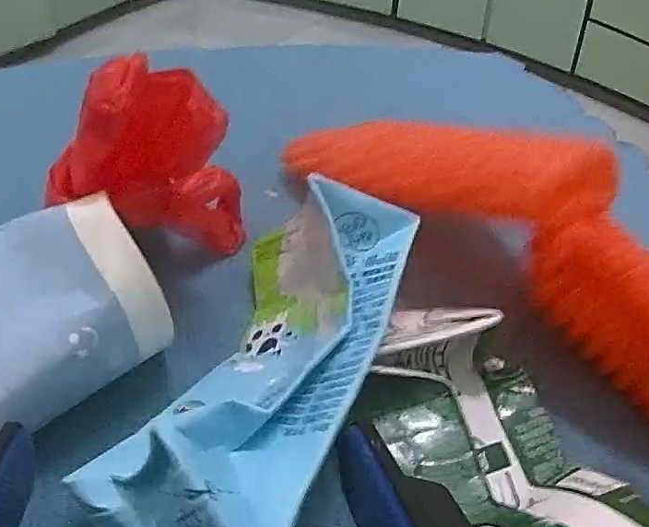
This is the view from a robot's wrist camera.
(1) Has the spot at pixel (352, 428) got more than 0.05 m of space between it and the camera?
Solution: yes
